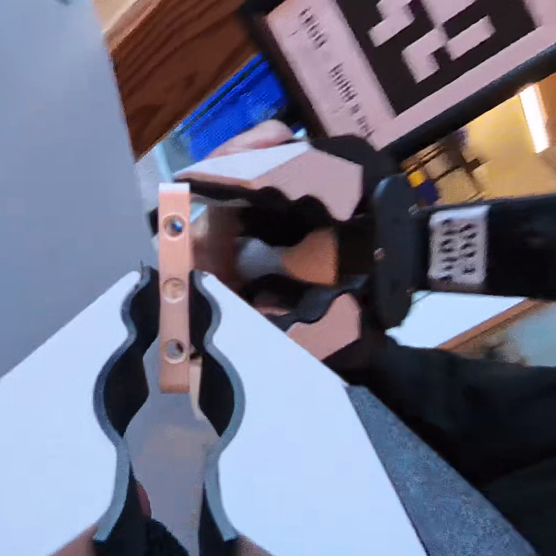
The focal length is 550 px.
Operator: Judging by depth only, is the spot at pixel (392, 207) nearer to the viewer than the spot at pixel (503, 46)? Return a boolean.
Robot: True
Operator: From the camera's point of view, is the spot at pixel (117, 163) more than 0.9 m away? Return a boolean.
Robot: False
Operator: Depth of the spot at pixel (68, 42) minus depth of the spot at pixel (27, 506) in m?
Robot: The spot at pixel (68, 42) is farther by 0.380 m.
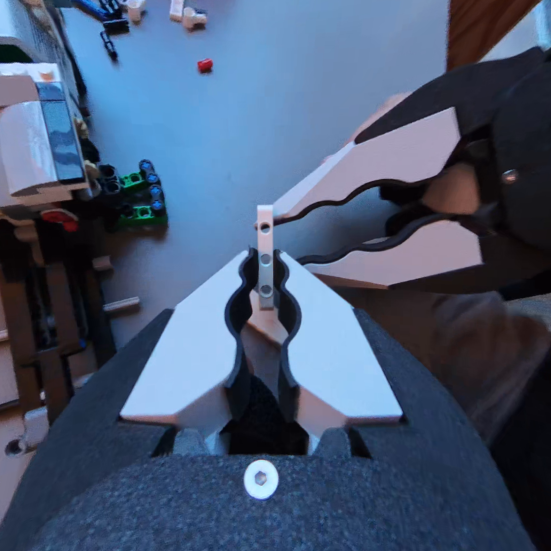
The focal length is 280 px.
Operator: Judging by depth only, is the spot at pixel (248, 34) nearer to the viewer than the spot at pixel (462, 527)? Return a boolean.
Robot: False
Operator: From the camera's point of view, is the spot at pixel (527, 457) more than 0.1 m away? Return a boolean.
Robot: True
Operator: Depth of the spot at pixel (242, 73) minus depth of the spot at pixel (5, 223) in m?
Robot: The spot at pixel (242, 73) is farther by 0.088 m.
